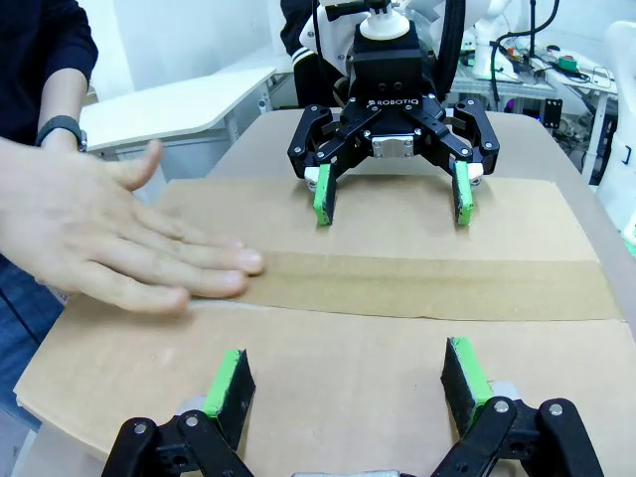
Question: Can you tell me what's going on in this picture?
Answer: A person's hand reaches over a taped cardboard surface on a table, with one black robotic gripper facing the camera and another at the bottom edge.

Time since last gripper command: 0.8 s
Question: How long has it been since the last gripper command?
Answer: 0.8 seconds

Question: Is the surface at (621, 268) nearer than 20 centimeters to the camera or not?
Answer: nope

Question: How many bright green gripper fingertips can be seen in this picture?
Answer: Four

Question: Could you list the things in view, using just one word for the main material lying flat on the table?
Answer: Cardboard

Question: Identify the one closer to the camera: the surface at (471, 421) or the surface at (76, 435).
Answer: the surface at (471, 421)

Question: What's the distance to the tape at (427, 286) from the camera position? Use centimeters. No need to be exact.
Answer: about 18 centimeters

